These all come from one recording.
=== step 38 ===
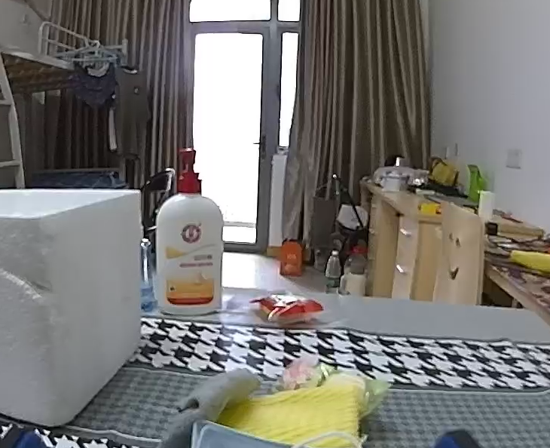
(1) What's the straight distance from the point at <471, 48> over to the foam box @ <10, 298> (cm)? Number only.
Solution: 299
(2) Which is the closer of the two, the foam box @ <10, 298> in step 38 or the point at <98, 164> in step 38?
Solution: foam box @ <10, 298> in step 38
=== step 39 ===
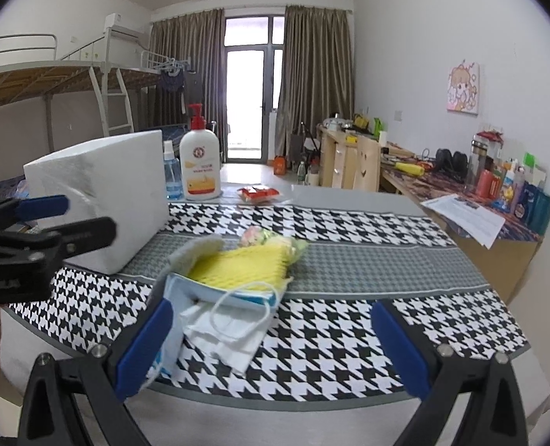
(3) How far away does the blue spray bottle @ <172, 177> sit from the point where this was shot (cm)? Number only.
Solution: 47
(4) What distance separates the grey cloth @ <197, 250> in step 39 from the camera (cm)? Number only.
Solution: 23
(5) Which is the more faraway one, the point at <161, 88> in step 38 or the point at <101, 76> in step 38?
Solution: point at <161, 88> in step 38
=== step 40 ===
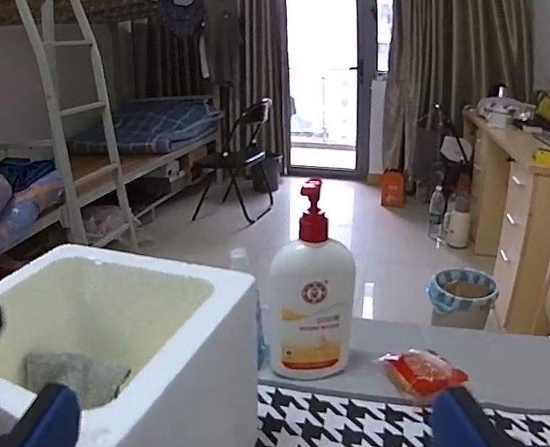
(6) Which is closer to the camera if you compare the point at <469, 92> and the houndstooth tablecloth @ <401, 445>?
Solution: houndstooth tablecloth @ <401, 445>
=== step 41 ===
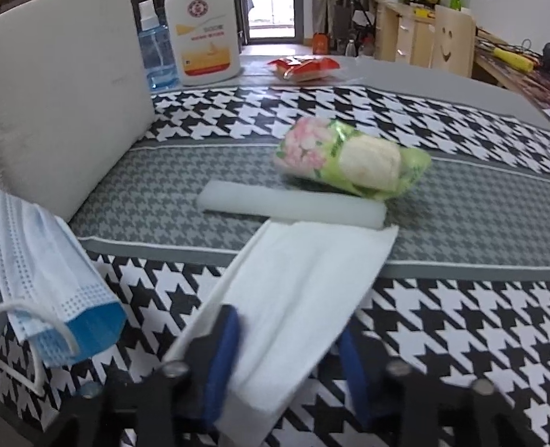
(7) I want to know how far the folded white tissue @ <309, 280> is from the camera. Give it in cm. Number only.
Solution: 13
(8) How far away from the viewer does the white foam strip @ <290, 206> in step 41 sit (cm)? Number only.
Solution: 16
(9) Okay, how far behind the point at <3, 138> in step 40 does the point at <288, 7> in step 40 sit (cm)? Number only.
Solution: 93
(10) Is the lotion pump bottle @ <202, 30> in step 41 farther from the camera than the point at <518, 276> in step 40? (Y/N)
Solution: N
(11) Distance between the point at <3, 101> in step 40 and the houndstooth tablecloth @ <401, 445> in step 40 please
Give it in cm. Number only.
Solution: 311
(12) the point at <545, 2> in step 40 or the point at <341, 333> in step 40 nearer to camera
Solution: point at <341, 333> in step 40
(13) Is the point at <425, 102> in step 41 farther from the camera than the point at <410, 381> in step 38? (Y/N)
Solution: N
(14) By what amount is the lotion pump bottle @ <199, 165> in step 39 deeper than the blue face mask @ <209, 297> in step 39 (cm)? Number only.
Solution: 25
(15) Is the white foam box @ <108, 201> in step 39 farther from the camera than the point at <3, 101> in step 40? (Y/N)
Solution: N
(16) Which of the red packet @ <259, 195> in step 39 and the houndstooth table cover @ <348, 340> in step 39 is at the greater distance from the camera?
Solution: red packet
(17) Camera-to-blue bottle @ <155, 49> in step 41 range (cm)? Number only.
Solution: 31
